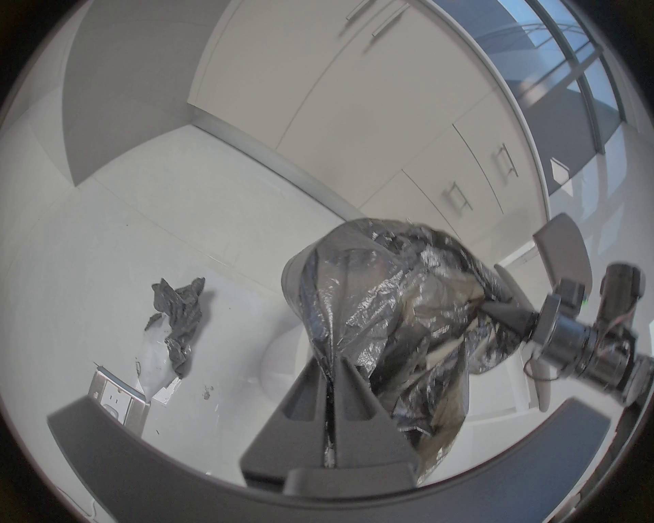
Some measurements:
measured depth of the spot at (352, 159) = 52.8 centimeters
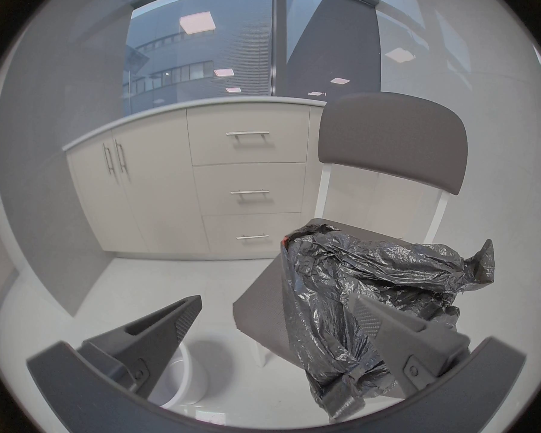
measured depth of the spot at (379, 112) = 27.4 centimeters
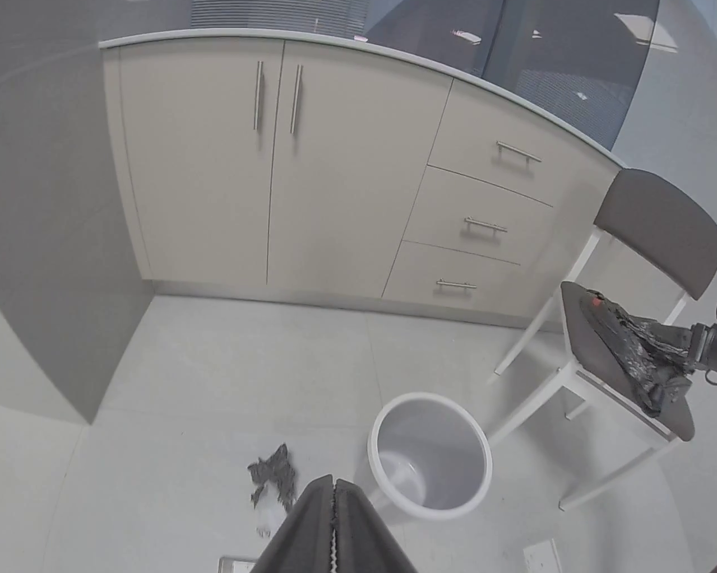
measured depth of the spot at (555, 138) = 69.3 centimeters
